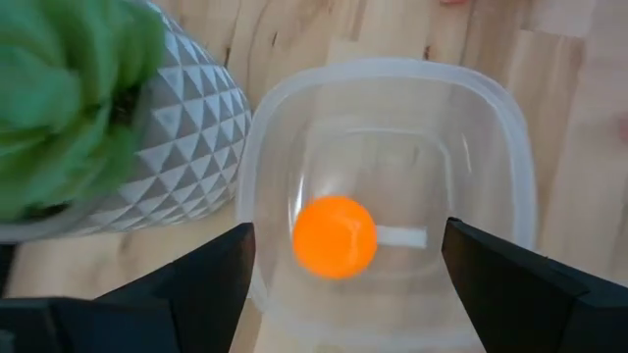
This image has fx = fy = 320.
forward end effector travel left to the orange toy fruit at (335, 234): 6.4 cm.
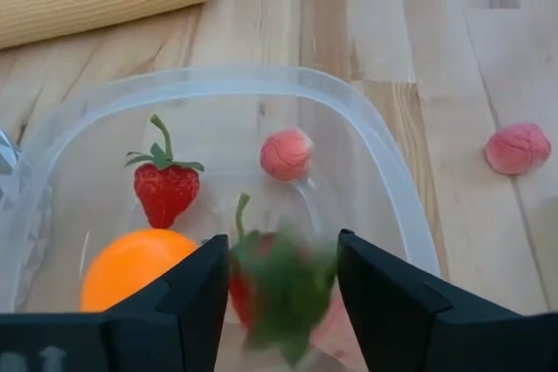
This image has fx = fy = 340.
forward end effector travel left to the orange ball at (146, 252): 1.2 cm.
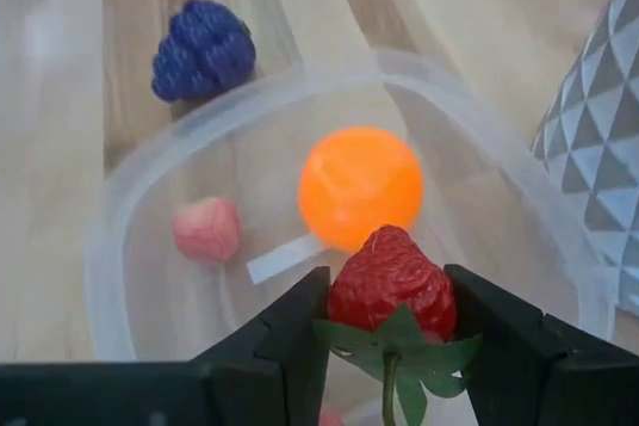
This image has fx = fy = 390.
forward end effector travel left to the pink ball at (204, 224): 6.2 cm.
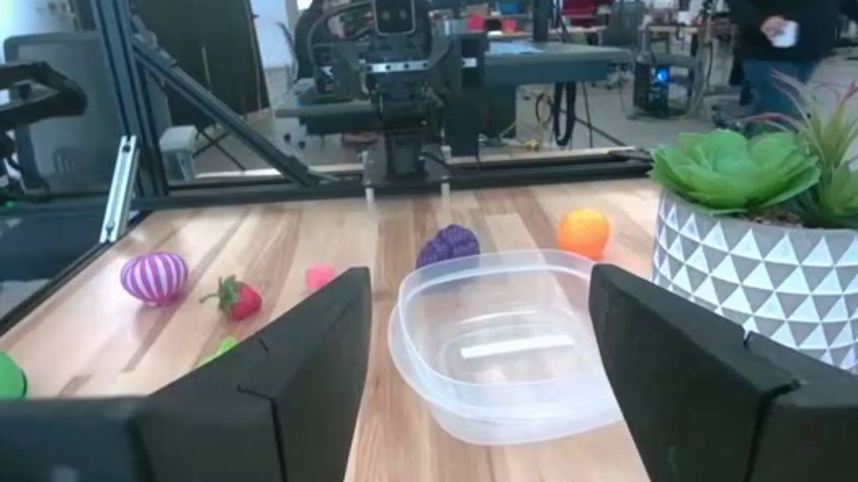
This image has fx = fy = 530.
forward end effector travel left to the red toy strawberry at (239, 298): 30.2 cm.
